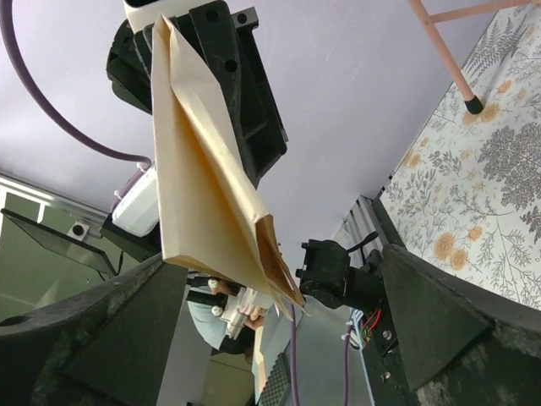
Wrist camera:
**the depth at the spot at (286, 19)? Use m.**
0.672 meters.

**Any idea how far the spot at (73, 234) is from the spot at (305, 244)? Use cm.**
58.1 centimeters.

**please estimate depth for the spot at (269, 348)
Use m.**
1.008 meters.

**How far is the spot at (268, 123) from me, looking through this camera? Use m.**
0.242 meters.

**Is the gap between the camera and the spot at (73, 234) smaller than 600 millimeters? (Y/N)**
N.

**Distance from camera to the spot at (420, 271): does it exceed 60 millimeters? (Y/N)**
Y.

